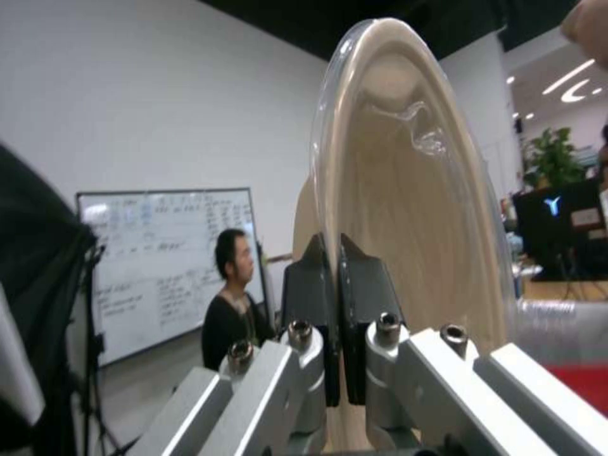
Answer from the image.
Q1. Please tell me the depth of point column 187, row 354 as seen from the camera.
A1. 262.1cm

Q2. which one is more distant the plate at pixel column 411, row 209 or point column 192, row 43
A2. point column 192, row 43

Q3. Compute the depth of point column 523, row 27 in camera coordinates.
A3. 488.3cm

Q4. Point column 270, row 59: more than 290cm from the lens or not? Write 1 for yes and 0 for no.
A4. 1

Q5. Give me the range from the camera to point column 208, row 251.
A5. 267.2cm

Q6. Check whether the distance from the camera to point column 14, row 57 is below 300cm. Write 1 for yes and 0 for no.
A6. 1

